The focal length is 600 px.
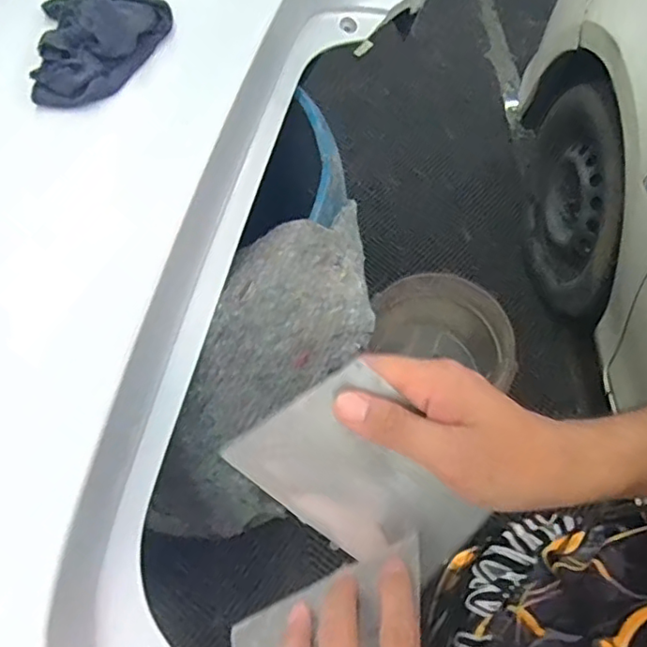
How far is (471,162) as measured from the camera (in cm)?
194.7

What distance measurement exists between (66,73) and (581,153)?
47.05 inches

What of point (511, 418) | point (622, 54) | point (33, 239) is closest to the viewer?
point (511, 418)

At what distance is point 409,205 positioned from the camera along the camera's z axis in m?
1.80

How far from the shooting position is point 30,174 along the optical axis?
565 mm

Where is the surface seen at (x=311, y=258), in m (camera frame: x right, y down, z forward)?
(-0.012, -0.070, 0.642)

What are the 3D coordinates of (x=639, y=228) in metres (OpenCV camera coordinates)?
(0.581, -0.175, 1.069)

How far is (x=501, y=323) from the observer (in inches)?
50.50

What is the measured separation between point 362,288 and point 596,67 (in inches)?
34.98

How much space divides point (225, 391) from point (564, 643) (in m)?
0.39

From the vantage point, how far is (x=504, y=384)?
1275 millimetres

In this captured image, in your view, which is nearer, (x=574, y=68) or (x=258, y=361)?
(x=258, y=361)

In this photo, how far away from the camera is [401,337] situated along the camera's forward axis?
1678 mm

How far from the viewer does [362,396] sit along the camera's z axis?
31.3 cm

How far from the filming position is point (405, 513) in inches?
13.57

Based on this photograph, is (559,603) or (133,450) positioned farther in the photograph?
(133,450)

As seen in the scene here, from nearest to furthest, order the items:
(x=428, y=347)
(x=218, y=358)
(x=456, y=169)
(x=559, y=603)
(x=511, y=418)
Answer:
(x=511, y=418), (x=559, y=603), (x=218, y=358), (x=428, y=347), (x=456, y=169)

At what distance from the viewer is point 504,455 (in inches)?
11.47

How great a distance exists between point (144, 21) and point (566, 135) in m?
1.15

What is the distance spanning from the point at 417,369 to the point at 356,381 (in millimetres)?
33

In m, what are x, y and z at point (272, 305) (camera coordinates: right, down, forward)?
(-0.052, -0.019, 0.620)

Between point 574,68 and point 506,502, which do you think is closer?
point 506,502

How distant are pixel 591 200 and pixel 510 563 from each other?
3.562ft
